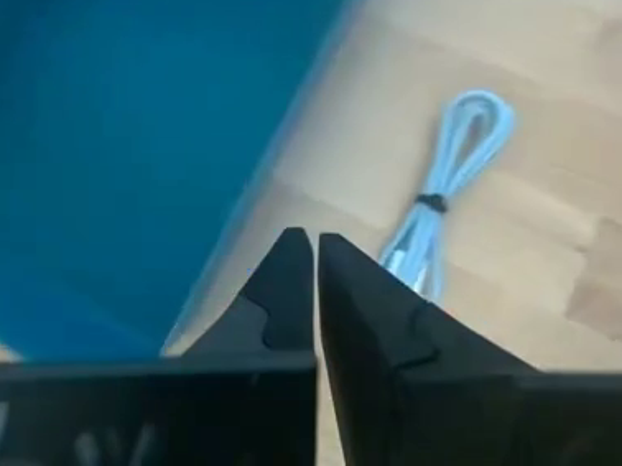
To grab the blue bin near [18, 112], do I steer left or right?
It's left for the blue bin near [18, 112].
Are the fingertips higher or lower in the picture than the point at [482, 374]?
The fingertips are higher in the picture.
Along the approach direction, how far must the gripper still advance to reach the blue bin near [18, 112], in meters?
0.16 meters along the approach axis.
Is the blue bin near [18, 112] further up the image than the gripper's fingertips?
Yes.
